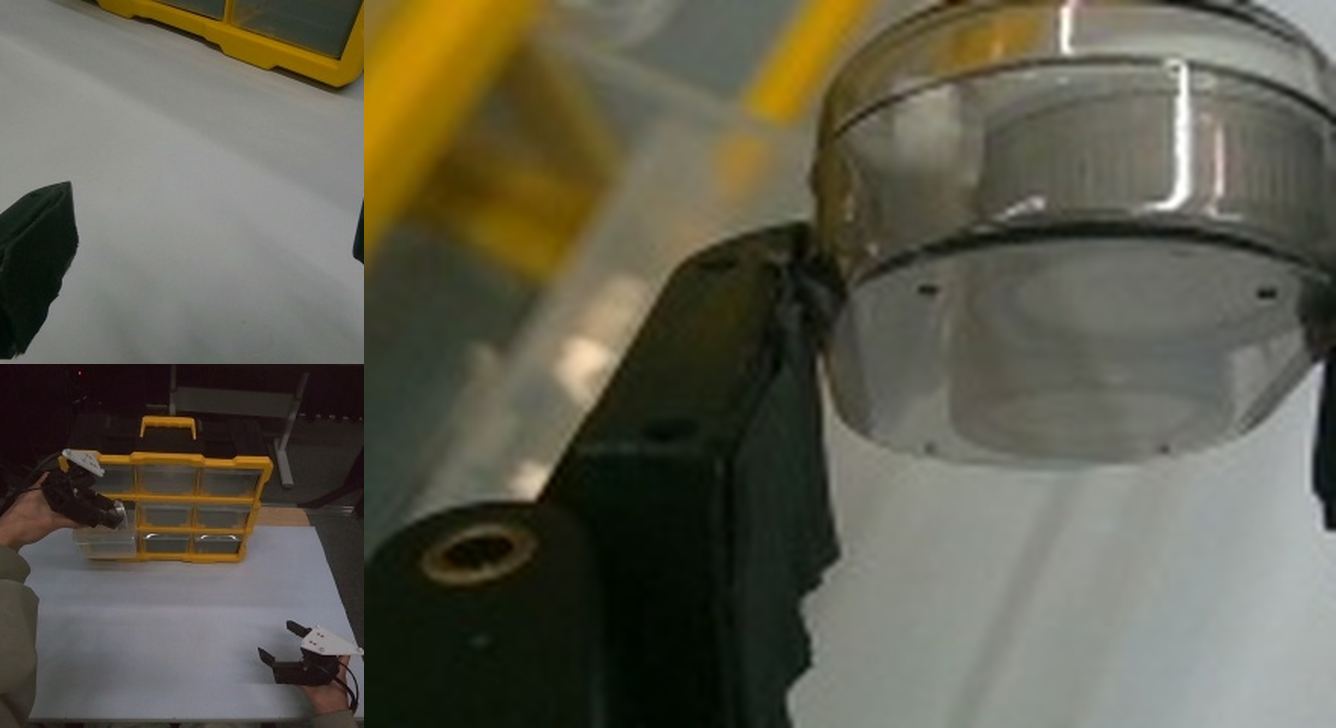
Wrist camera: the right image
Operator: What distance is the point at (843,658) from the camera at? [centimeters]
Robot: Approximately 34.1 cm
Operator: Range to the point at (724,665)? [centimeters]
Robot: Approximately 7.9 cm
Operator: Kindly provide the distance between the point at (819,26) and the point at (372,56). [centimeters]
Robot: Approximately 12.3 cm
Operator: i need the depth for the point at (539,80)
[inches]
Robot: Approximately 7.3 in
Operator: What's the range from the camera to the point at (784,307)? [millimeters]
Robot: Approximately 97 mm
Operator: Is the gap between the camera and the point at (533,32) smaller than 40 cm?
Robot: Yep
